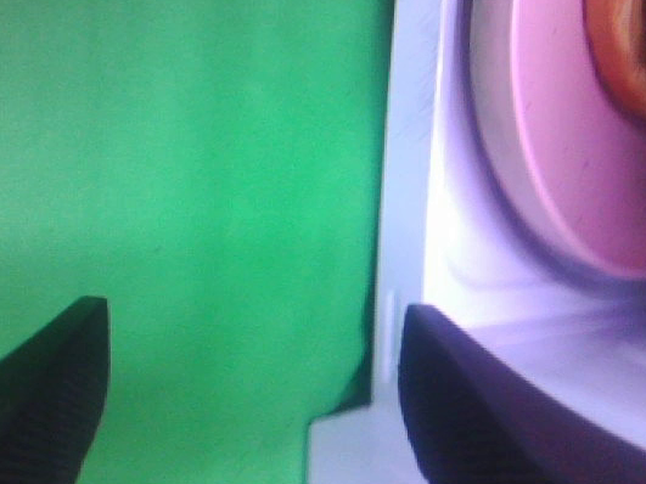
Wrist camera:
To line up on the burger near (630, 24), the camera view shows the gripper should go up.
The sideways correction needed to align the end effector with the burger near (630, 24) is 157 mm to the right.
Counting only the direction the gripper points, the burger near (630, 24) is ahead of the jaw tips by 161 mm.
